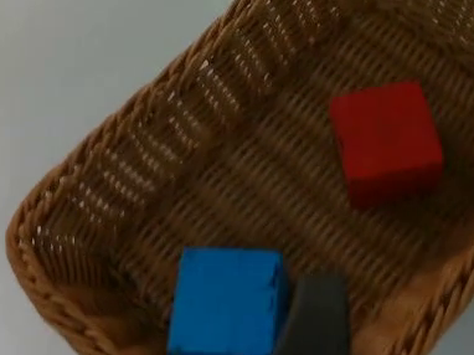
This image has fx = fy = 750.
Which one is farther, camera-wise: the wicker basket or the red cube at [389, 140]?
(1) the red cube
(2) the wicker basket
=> 2
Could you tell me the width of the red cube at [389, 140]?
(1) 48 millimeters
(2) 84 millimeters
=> 1
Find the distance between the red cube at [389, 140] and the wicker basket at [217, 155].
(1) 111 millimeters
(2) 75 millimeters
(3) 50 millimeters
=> 1
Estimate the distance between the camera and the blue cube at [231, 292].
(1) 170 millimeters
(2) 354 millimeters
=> 2
